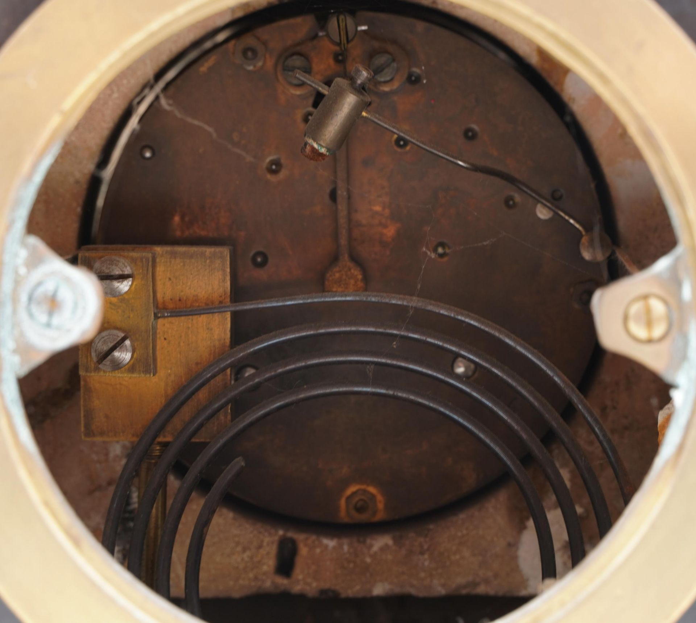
**Question:** Give me the width of the rusty back plate at (x=382, y=242), please. Measure in centimetres.
**Answer:** Around 9.1 cm

**Question:** Looking at this picture, how long is the wire lever at (x=356, y=106)? Measure in centimetres.
**Answer:** Around 5.7 cm

**Question:** The brass plate at (x=170, y=342) — real length? Measure in centimetres.
**Answer:** Around 3.4 cm

